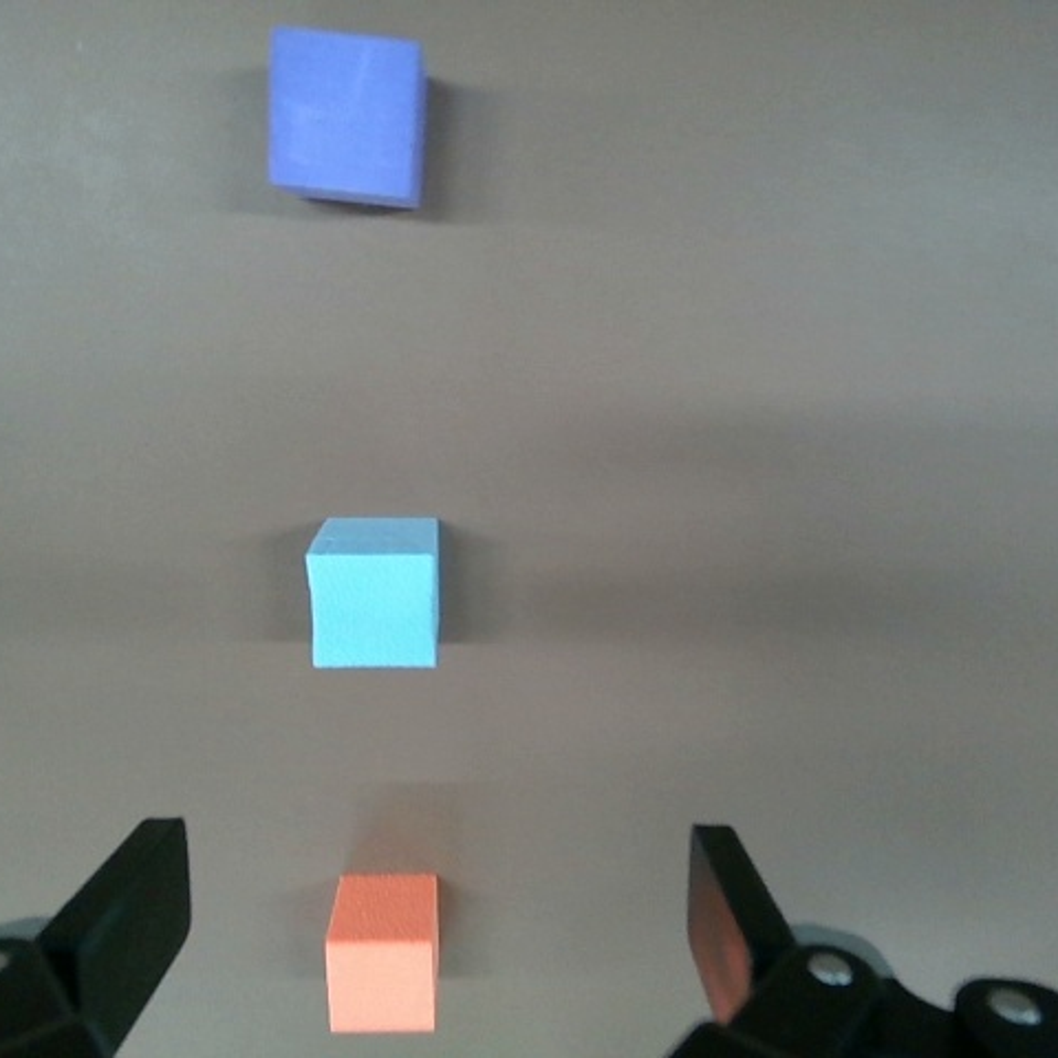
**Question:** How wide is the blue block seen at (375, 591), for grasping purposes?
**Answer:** 58 mm

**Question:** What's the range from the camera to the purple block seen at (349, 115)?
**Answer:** 353 mm

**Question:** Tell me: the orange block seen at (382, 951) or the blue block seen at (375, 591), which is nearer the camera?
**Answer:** the blue block

